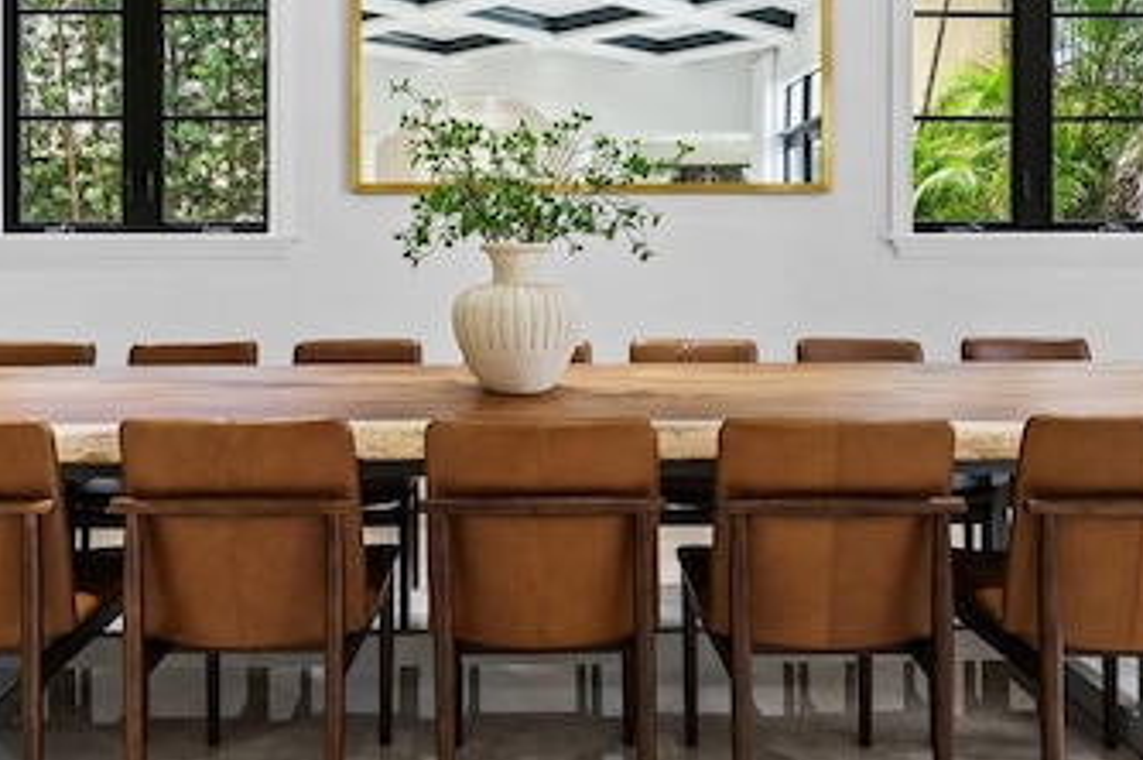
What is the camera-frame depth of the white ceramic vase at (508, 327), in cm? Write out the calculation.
Opposite edges: (515, 242), (515, 396)
Physical span across the view ≈ 33.3 cm
Span in the image = 396 − 242 = 154 px
Focal length ≈ 1210 px
Distance from the camera = focal length × physical span ÷ span in the image = 1210 × 33.3 ÷ 154 = 261.6 cm
